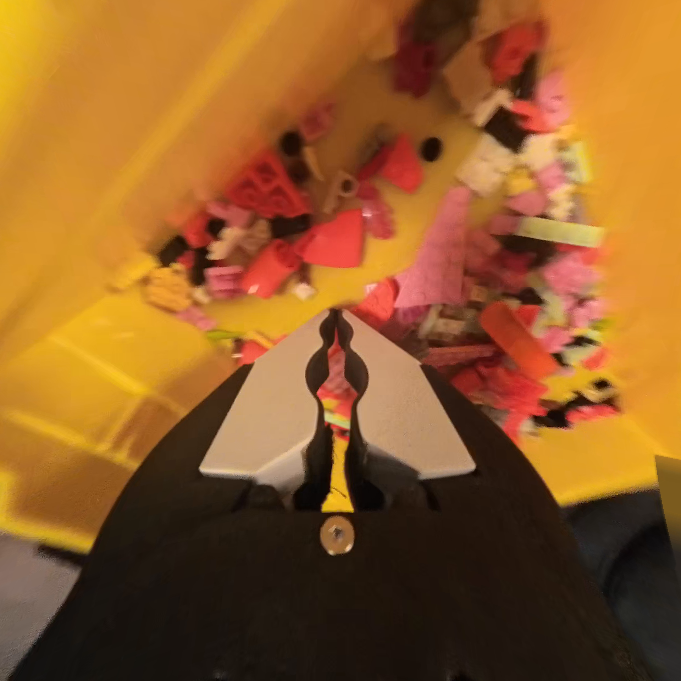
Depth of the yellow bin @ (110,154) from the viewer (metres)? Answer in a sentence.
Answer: In camera coordinates, the yellow bin @ (110,154) has a depth of 0.043 m.
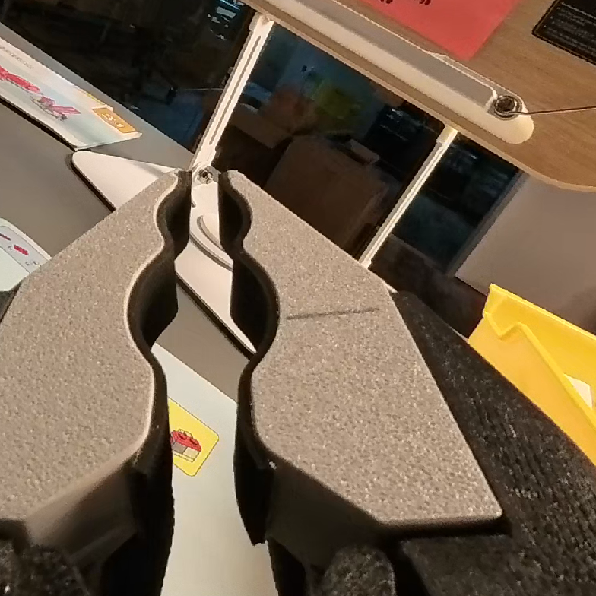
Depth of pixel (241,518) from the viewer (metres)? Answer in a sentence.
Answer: In camera coordinates, pixel (241,518) has a depth of 0.211 m.
